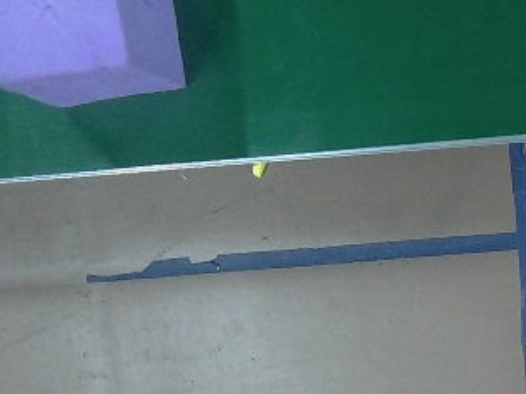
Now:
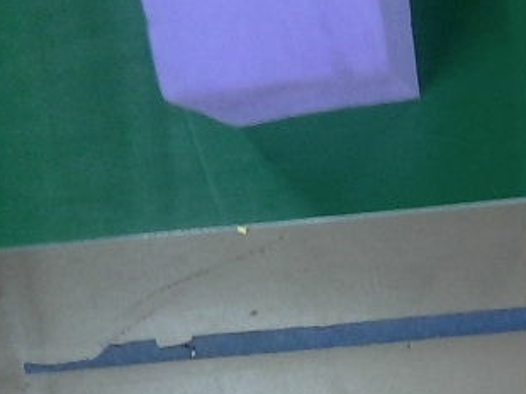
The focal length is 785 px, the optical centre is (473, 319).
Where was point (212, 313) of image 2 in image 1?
[233, 237]
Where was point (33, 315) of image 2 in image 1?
[95, 237]
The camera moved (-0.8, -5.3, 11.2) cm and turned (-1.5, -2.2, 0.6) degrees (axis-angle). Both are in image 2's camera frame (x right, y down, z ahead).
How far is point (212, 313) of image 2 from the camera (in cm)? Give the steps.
In image 1: (233, 237)
Lens distortion: small
Corrected for the turn = (233, 237) rotated by (1.5, 2.2, -0.6) degrees = (264, 220)
Parallax in y = 220 - 313 = -93 px
Pixels from centre = 220 - 319 = -99 px
Depth = (focal length * move down - pixels from centre * move ahead) / parallax = (785 * (-5.3) - (-99) * 11.2) / (-93) = (-4160.5 - (-1108.8)) / (-93) = -3051.7 / (-93) = 32.8 cm
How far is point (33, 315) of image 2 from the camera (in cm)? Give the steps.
In image 1: (95, 237)
Lens distortion: small
Corrected for the turn = (95, 237) rotated by (1.5, 2.2, -0.6) degrees = (129, 222)
Parallax in x = 129 - 33 = 96 px
Pixels from centre = 129 - 473 = -344 px
Depth = (focal length * move right - pixels from centre * move ahead) / parallax = (785 * (-0.8) - (-344) * 11.2) / 96 = (-628 - (-3852.8)) / 96 = 3224.8 / 96 = 33.6 cm
